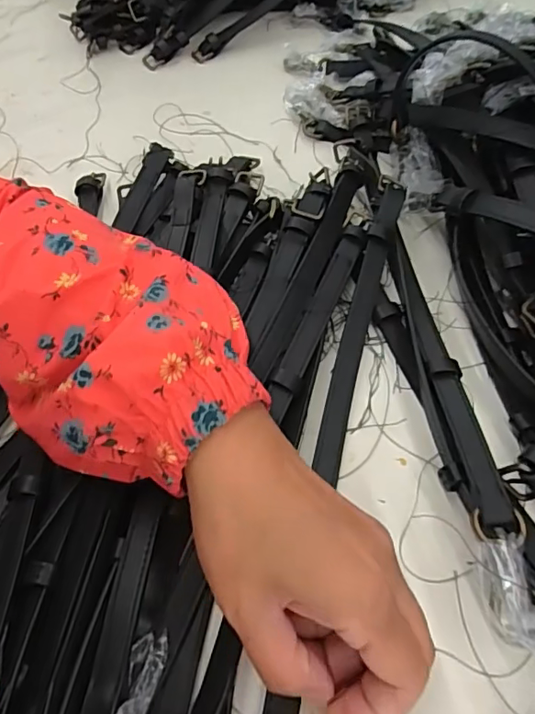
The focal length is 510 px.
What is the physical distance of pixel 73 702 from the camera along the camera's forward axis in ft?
0.749

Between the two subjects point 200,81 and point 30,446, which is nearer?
point 30,446

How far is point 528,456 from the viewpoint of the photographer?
0.270 m

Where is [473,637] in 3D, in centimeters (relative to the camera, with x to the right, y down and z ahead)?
(9.4, 12.6, 26.3)

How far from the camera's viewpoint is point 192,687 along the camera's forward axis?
25.2cm

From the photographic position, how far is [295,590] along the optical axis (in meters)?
0.210

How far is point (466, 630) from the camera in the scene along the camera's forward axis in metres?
0.265

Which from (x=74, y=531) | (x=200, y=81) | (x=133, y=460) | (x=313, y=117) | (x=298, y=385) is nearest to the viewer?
(x=133, y=460)

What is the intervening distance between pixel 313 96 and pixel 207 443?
0.356m

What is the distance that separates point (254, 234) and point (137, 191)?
102 mm

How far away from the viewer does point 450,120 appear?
1.165ft

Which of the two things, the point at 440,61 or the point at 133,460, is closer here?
the point at 133,460

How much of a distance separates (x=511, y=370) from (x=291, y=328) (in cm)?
12.9

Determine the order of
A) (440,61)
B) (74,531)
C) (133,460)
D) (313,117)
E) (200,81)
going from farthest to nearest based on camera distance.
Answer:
(200,81), (313,117), (440,61), (74,531), (133,460)

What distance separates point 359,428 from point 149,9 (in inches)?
18.08

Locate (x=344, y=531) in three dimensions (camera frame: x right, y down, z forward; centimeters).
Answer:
(3.0, 6.6, 21.6)

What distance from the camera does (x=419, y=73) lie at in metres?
0.373

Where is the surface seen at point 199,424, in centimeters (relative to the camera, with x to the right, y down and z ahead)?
(-3.0, 2.6, 22.2)

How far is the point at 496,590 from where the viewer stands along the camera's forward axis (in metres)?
0.247

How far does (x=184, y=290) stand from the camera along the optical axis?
10.04 inches

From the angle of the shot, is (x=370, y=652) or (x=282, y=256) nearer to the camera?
(x=370, y=652)

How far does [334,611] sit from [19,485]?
0.166 m

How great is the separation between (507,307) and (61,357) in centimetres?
27.9
